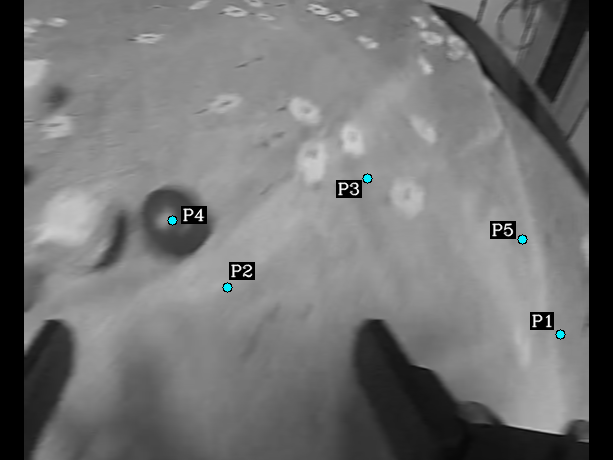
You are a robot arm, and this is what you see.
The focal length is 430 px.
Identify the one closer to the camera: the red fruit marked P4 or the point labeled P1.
the red fruit marked P4

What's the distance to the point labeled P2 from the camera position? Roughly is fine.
170 mm

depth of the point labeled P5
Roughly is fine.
224 mm

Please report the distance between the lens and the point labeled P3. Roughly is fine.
226 mm

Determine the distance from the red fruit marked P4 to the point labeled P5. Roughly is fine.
188 mm

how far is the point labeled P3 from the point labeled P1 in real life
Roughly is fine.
135 mm

